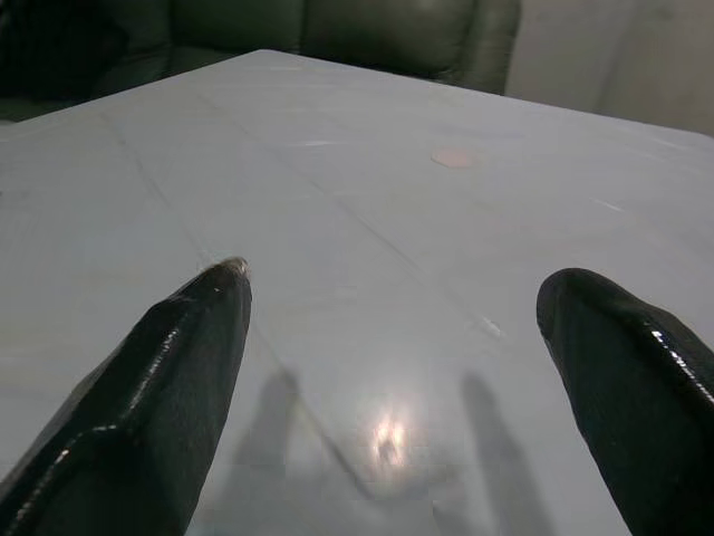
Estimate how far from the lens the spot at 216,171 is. 35.6 cm.
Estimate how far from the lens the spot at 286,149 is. 41.9 cm.
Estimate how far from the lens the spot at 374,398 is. 18.1 cm.
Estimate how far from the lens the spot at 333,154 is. 41.8 cm.
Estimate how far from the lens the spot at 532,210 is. 36.2 cm.
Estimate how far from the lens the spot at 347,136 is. 46.9 cm.
